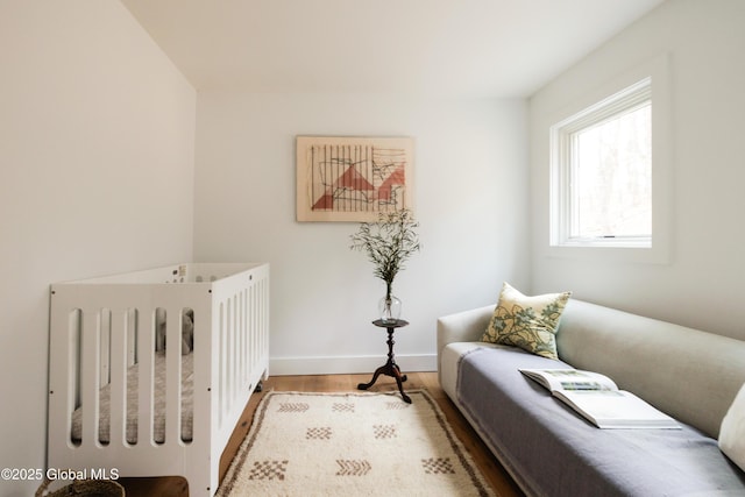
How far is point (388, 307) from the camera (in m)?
2.538
